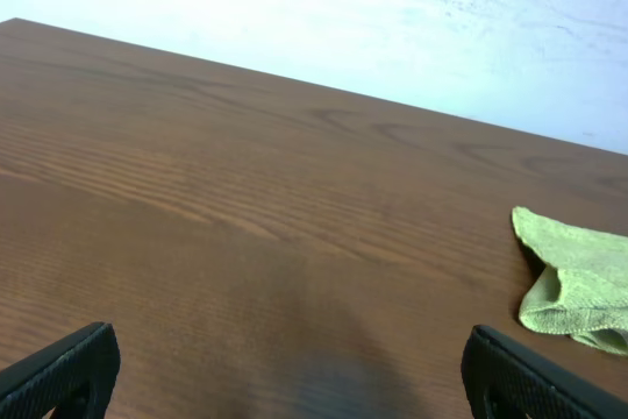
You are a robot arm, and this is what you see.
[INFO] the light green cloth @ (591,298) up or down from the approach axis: down
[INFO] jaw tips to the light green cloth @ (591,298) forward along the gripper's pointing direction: 7 inches
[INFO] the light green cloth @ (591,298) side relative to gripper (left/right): right
